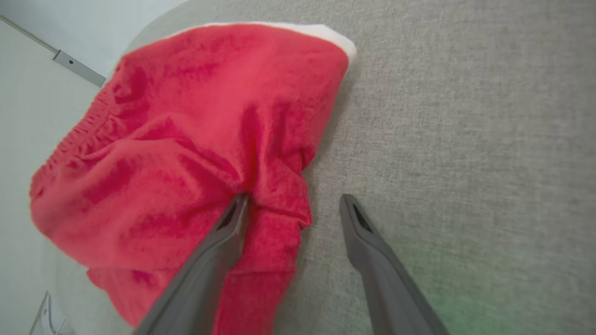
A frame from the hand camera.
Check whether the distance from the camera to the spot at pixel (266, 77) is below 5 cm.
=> No.
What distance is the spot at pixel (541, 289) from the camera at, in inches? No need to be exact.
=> Relative to the camera, the spot at pixel (541, 289) sits at a depth of 3 in.
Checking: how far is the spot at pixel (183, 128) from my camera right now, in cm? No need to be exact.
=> Measured from the camera, the spot at pixel (183, 128) is 11 cm away.
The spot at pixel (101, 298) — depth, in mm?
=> The estimated depth of the spot at pixel (101, 298) from the camera is 170 mm.
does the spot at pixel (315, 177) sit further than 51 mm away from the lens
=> Yes.
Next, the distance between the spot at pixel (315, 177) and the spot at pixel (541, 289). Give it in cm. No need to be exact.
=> The distance separating the spot at pixel (315, 177) and the spot at pixel (541, 289) is roughly 9 cm.
